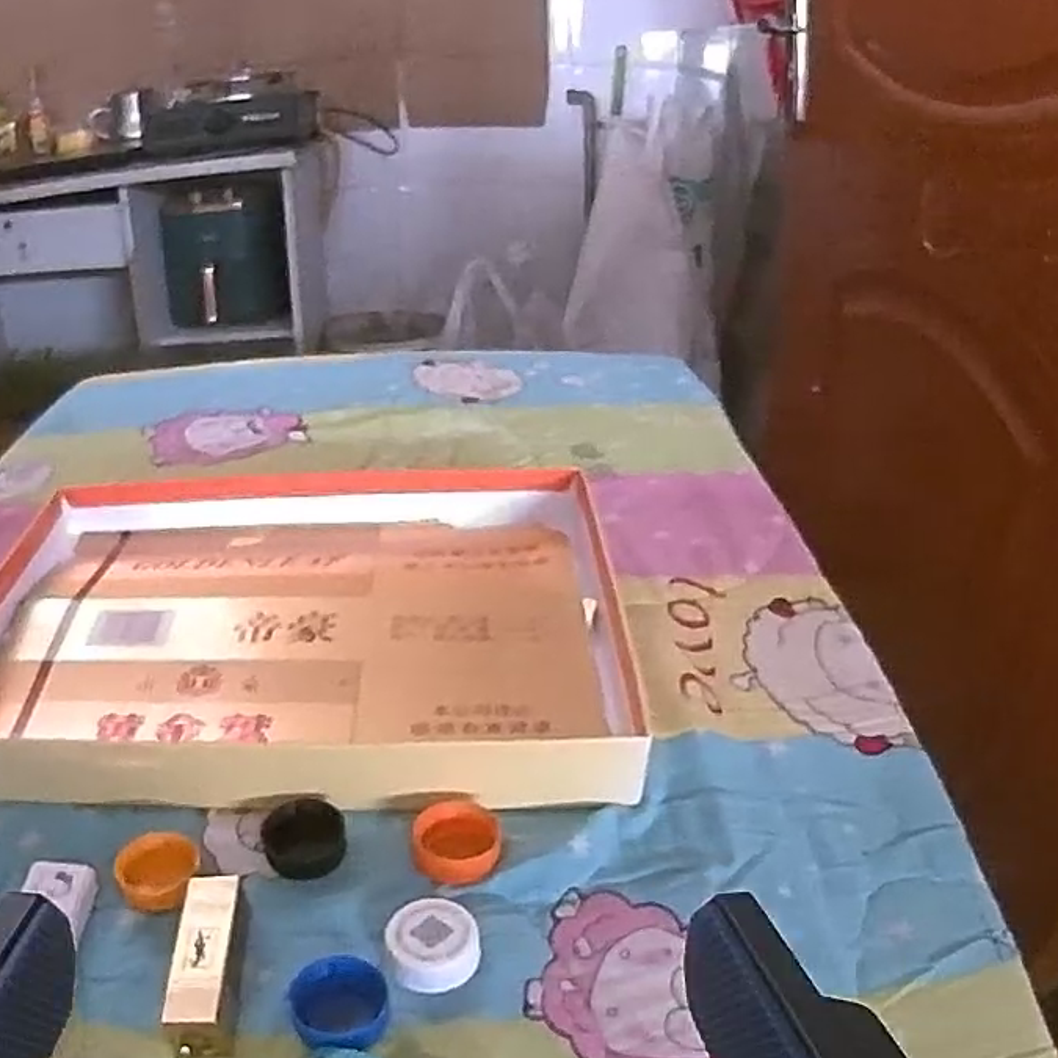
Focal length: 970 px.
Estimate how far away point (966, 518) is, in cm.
72.6
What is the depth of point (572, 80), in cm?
193.8
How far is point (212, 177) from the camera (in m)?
1.77
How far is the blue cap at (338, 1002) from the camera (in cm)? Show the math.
Physical size ≈ 3.0 cm
Edges: (289, 1002), (389, 1002)
Size in the image = 389 - 289 = 100 px
Depth = focal length × physical size / size in the image = 970 × 3.0 / 100 = 29.1 cm
